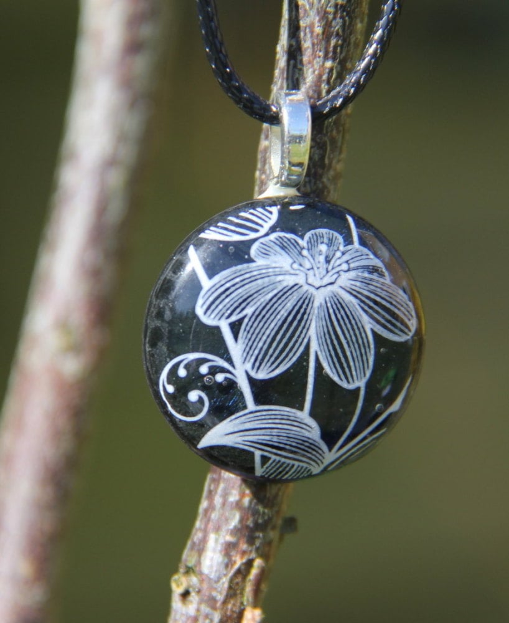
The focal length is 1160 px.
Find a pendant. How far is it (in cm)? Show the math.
Location: (284, 333)
Edge pixels: (265, 476), (299, 96)
Apparent size = √((299 − 265)² + (476 − 96)²) = 382 px
Actual size ≈ 3.3 cm
Depth = focal length × actual size ÷ apparent size = 1160 × 3.3 ÷ 382 = 10.0 cm
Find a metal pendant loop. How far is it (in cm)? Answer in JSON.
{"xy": [289, 143], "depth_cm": 10.4}
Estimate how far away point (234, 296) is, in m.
0.100
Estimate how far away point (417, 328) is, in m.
0.105
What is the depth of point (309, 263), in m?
0.101
